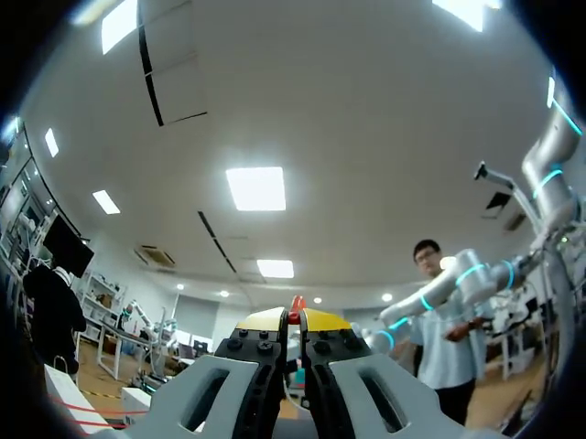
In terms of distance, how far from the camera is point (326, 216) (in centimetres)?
237.1

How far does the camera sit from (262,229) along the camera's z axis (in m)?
2.605

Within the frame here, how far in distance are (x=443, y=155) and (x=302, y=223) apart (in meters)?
1.915

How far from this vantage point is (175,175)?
6.192ft

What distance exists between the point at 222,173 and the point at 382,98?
1706 millimetres

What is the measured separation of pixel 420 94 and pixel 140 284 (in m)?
6.602

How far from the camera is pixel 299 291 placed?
4045mm

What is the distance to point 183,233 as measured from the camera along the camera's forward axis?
2.752 meters

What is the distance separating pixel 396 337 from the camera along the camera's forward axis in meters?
0.571

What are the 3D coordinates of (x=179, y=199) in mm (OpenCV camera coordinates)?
(-1546, -346, 2186)

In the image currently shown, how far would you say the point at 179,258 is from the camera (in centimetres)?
340.5

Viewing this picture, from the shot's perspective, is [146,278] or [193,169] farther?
[146,278]

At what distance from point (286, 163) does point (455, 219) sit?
2.665m

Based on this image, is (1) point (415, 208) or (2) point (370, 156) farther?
(1) point (415, 208)

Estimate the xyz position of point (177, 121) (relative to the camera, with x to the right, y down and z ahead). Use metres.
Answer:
(-1.147, -1.005, 1.389)

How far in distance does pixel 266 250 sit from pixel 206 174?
5.043 feet

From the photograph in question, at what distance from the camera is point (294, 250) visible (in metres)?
2.977

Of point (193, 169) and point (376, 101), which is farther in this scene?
point (193, 169)

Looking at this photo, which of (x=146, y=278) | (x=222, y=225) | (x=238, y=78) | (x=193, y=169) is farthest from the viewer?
(x=146, y=278)

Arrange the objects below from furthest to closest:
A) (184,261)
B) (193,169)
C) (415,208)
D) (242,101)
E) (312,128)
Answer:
(184,261)
(415,208)
(193,169)
(312,128)
(242,101)

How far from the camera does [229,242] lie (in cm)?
289.2

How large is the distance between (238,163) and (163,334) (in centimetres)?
300.2

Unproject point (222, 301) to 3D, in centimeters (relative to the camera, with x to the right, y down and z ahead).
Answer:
(-220.8, 220.7, 509.5)
